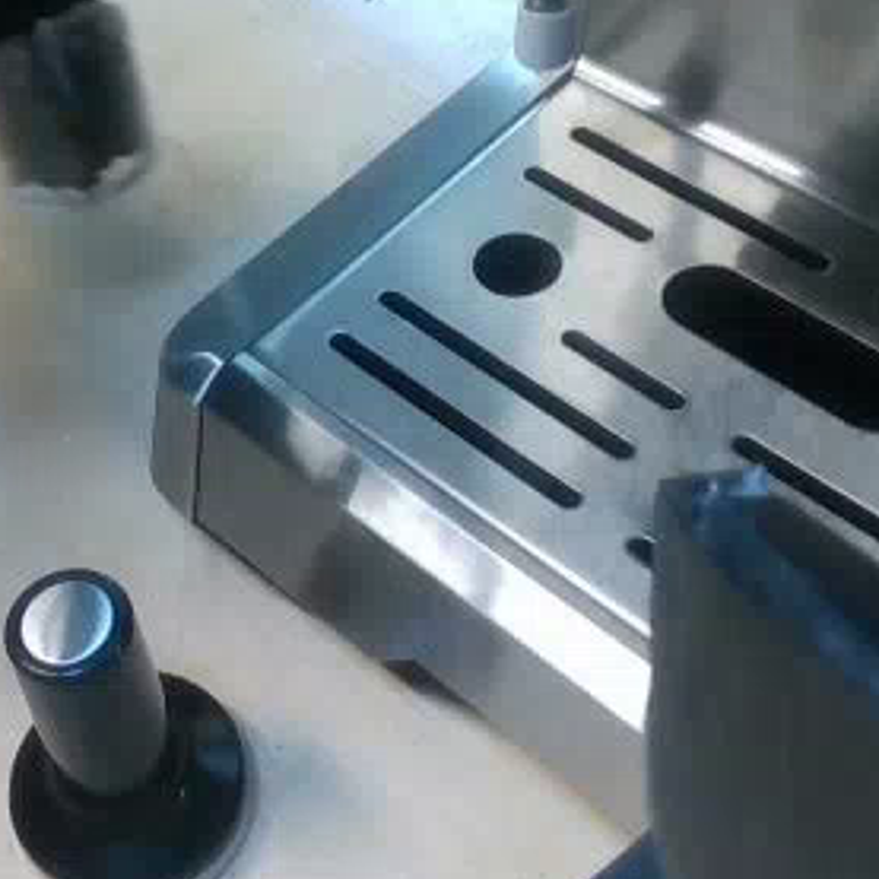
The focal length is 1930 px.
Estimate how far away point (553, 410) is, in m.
0.390
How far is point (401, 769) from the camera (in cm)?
40.3
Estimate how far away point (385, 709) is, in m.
0.413
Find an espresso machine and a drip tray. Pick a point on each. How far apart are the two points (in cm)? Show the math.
Espresso machine: pixel (785, 204), depth ≈ 41.7 cm
Drip tray: pixel (610, 312), depth ≈ 40.4 cm
Offset in the image plane ≈ 4.6 cm
Depth offset = 41.7 - 40.4 = 1.3 cm
Total distance = √(offset in the image plane² + depth offset²) = √(4.6² + 1.3²) = 4.8 cm
